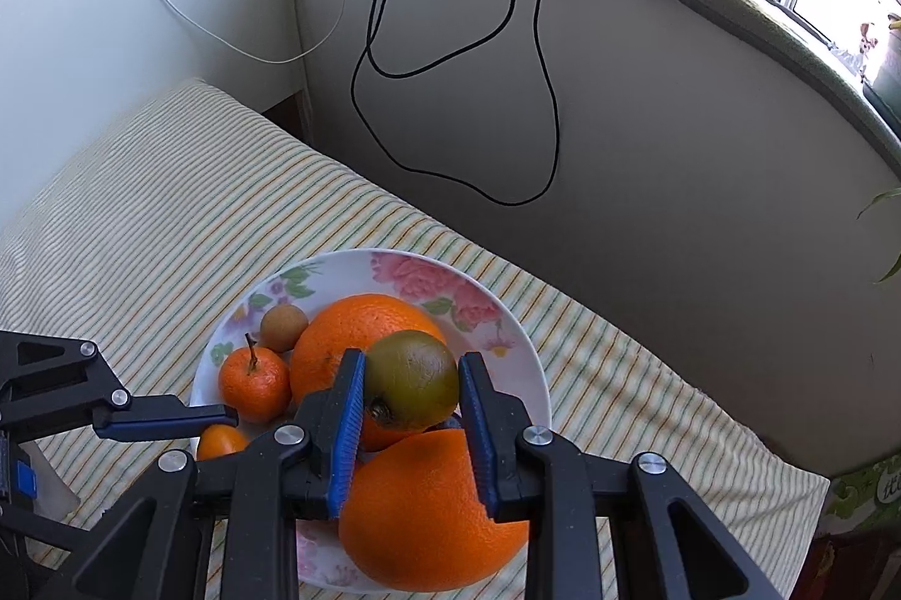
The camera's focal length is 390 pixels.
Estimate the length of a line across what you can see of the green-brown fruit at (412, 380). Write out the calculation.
Real span ≈ 3.2 cm
Endpoints: (412, 330), (412, 431)
Span in the image = 431 - 330 = 101 px
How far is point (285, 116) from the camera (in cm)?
59.7
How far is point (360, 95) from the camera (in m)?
0.51
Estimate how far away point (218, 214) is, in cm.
27.2
